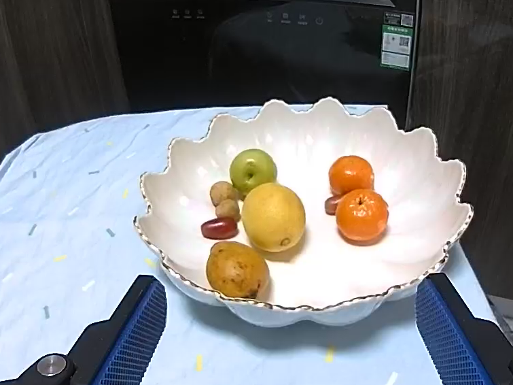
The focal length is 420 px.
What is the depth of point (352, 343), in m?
0.289
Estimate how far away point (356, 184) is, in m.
0.403
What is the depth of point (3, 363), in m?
0.259
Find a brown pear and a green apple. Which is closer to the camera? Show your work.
Brown pear: pixel (237, 271), depth ≈ 28.4 cm
Green apple: pixel (252, 170), depth ≈ 40.5 cm
Depths: 28.4 < 40.5
Closer to the camera: brown pear
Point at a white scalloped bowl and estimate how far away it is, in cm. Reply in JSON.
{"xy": [305, 135], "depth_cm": 46.4}
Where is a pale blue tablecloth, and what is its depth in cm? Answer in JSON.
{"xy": [54, 243], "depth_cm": 38.0}
